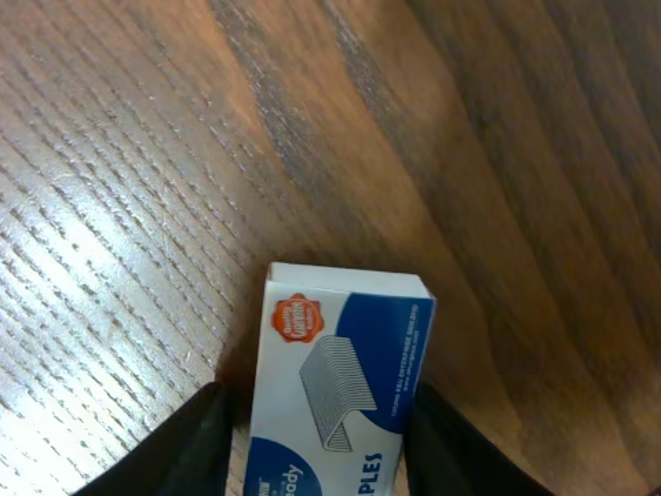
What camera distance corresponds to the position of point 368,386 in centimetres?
8.3

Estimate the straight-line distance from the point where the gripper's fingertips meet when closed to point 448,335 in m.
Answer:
0.034

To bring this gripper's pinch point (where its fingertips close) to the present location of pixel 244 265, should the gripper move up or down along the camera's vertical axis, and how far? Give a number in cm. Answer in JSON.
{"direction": "up", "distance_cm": 3.0}

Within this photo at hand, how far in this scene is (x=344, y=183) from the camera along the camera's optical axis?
89 mm

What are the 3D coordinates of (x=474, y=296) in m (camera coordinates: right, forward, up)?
(0.031, 0.097, -0.010)

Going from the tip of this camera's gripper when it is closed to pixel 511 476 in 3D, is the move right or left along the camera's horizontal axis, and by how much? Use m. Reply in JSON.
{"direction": "right", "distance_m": 0.029}

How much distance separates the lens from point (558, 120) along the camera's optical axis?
0.298ft

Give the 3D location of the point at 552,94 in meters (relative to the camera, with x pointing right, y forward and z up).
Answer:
(0.044, 0.089, 0.030)

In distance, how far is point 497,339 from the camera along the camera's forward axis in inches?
3.93

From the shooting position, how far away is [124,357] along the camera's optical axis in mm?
91

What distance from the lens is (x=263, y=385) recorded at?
0.081 metres

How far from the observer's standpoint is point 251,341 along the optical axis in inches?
3.69

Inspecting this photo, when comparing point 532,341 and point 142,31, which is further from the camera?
point 532,341

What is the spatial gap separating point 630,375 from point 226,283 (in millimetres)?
95

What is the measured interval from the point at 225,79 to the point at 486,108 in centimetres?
5.1

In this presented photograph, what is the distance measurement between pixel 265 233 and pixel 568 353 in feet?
0.241

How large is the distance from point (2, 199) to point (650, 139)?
0.425 feet

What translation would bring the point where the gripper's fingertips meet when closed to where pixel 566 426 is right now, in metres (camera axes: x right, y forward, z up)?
(0.060, 0.012, -0.008)

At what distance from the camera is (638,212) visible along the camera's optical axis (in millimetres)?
97

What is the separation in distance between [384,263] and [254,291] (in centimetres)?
2.8

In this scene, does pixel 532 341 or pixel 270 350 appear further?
pixel 532 341

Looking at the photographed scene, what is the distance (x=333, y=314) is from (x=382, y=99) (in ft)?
0.137

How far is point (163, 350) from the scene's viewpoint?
0.302 ft

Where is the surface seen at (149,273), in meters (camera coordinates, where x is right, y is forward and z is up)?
(-0.036, 0.088, -0.005)
